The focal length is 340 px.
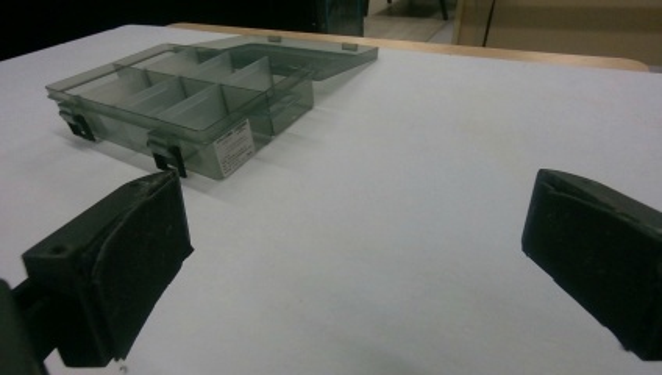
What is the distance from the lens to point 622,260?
64mm

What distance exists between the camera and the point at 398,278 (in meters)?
0.17

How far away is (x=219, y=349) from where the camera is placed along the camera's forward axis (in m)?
0.14

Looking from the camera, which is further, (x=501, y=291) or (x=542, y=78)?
(x=542, y=78)

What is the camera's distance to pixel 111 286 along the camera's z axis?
0.06 m

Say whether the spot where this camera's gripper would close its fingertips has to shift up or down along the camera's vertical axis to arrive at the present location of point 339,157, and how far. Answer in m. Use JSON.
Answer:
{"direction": "up", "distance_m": 0.032}

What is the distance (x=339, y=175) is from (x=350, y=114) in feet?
0.29

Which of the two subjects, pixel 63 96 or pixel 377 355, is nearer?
pixel 377 355

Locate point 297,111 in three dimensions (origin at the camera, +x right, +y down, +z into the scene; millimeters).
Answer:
(-28, -67, 295)

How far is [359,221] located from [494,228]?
7.4 cm

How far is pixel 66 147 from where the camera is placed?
28.6cm

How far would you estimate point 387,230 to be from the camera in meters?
0.19

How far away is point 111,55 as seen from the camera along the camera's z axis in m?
0.49

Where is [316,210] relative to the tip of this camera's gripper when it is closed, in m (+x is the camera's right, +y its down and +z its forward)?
(-0.017, 0.005, 0.096)

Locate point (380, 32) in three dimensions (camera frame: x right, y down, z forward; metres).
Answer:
(0.366, -1.131, 2.442)

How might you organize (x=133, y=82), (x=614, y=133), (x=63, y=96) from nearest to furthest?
1. (x=614, y=133)
2. (x=63, y=96)
3. (x=133, y=82)

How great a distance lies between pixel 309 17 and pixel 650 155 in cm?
153.3

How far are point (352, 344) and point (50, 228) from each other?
0.20 meters

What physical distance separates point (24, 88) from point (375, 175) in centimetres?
45.6

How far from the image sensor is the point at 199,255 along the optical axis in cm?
18.7

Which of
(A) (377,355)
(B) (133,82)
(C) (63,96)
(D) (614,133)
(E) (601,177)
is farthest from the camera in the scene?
(B) (133,82)

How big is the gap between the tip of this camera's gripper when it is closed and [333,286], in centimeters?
6.7

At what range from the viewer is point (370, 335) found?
0.478 feet

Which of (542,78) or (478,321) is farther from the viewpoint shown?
(542,78)

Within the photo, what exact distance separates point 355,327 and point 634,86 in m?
0.34

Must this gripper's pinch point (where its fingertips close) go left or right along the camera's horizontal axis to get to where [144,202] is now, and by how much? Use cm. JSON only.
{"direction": "left", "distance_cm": 4.9}

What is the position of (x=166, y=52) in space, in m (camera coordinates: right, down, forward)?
(-0.181, -0.150, 0.372)
